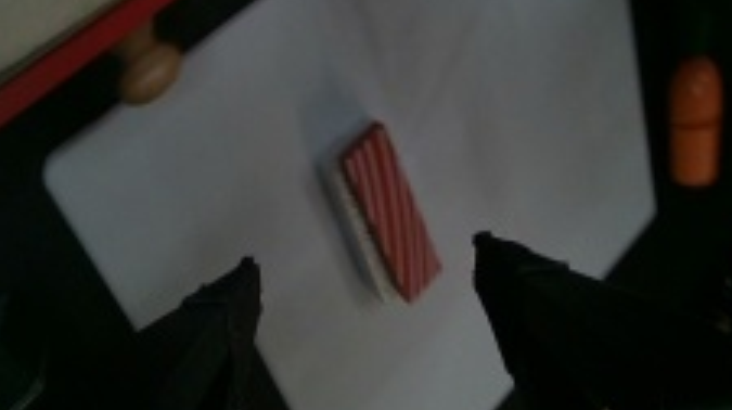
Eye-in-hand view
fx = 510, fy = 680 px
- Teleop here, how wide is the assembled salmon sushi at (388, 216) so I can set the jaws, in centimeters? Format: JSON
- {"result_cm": 3.6}
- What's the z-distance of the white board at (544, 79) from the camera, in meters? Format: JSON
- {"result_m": 0.348}
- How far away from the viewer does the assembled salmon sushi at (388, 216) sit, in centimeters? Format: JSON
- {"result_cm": 27.5}
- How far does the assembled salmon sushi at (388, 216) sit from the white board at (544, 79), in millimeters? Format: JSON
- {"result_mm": 151}
